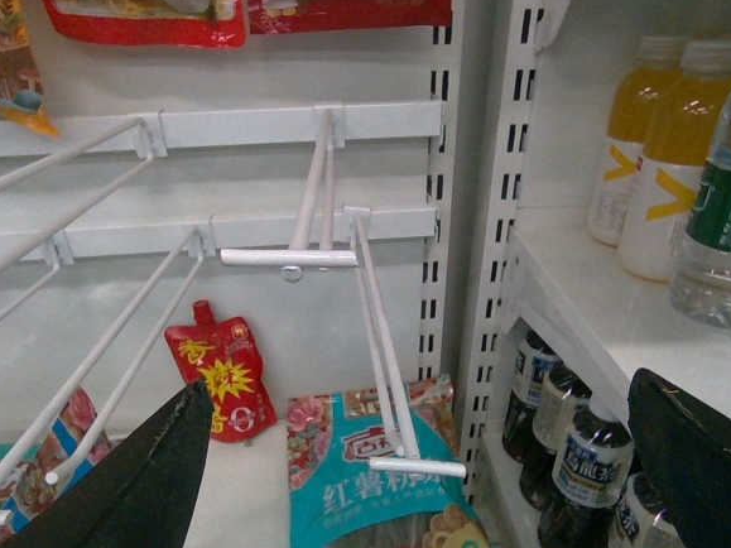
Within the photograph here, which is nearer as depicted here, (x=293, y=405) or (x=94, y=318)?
(x=94, y=318)

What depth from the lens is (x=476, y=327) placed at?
59.2 cm

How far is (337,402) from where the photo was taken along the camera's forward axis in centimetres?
61.3

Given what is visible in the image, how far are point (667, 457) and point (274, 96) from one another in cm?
42.2

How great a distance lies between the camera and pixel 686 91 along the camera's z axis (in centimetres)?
37.4

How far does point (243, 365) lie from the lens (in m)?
0.571

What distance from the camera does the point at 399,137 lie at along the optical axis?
17.85 inches

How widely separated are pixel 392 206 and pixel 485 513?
1.324 ft

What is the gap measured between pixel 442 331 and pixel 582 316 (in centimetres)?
25.4

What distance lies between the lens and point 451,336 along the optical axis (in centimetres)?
63.4

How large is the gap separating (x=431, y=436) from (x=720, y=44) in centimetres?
42.5

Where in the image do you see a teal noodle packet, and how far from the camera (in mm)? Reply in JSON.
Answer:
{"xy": [360, 479], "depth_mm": 496}

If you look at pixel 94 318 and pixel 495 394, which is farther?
pixel 495 394

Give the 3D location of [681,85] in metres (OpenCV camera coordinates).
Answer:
(0.237, -0.142, 0.379)

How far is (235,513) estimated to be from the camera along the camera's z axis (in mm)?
511

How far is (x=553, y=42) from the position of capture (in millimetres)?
455

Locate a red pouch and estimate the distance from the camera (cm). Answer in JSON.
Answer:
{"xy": [221, 371], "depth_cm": 56.9}

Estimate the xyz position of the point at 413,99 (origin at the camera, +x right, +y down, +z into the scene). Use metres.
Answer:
(0.044, -0.160, 0.468)

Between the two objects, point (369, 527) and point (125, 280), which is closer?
point (369, 527)
